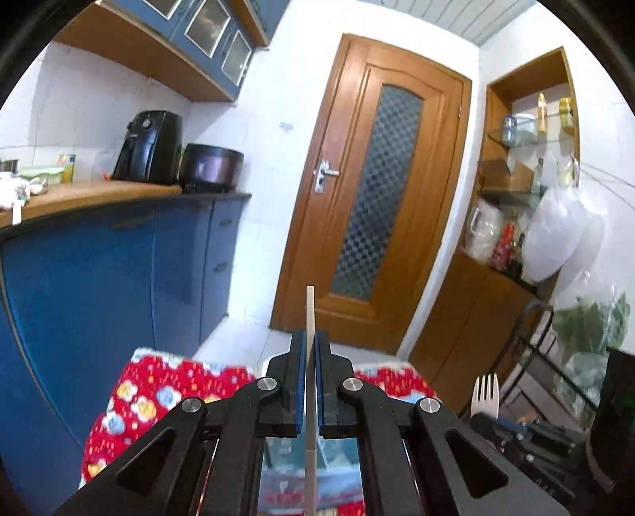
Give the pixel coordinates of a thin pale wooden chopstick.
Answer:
[310, 318]

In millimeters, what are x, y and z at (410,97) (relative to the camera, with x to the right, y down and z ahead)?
(563, -1002, 1058)

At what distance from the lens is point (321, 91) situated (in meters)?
1.094

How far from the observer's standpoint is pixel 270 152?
1.221m

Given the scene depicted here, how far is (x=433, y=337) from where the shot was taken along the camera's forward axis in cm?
119.7

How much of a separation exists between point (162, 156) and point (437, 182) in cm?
136.0

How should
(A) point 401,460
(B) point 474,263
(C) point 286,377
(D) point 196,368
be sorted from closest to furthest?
(A) point 401,460 < (C) point 286,377 < (D) point 196,368 < (B) point 474,263

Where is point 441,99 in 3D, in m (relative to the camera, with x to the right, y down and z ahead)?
(0.763, -1.029, 1.038)

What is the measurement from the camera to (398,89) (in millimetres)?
1047

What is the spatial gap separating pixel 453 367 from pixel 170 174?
1448mm

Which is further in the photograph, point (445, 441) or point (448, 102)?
point (448, 102)

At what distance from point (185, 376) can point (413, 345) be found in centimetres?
137.8

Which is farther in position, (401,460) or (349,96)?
(349,96)

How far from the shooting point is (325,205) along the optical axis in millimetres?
1276

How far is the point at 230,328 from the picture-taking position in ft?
4.660

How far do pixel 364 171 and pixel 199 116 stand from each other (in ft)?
3.404

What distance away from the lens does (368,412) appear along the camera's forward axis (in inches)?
2.44

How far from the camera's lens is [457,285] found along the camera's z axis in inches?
43.06
